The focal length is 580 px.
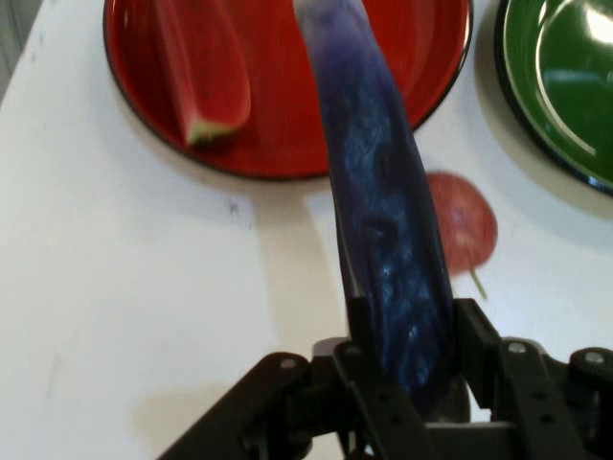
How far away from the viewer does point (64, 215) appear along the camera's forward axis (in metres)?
0.395

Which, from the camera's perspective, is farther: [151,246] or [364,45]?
[151,246]

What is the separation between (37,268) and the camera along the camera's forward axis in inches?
15.22

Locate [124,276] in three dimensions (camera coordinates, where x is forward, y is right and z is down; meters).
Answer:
(0.382, -0.120, 0.031)

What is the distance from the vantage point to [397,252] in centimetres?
17.4

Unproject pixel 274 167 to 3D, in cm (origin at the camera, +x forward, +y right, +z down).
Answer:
(36.9, -2.1, -4.0)

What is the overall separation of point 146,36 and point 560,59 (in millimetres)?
287

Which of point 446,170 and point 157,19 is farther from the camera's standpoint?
point 446,170

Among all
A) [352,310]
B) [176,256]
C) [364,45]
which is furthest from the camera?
[176,256]

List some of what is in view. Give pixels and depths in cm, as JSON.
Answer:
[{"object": "red plate", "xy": [287, 145], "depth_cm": 39.1}, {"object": "small red fruit", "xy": [470, 224], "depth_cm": 32.6}, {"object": "watermelon slice", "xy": [203, 66], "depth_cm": 34.4}, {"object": "green plate", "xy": [560, 87], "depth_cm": 39.5}, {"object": "long purple eggplant", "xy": [377, 202], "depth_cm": 17.8}]

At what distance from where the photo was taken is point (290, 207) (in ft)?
1.273

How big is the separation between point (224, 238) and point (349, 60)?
213 mm

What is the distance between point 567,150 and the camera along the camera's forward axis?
1.215 feet

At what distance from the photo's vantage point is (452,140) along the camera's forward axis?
39.5 cm

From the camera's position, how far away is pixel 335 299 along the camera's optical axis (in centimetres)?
37.1

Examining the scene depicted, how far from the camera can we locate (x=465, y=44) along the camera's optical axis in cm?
37.3

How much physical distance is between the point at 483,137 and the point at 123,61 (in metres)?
0.246

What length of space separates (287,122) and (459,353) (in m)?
0.262
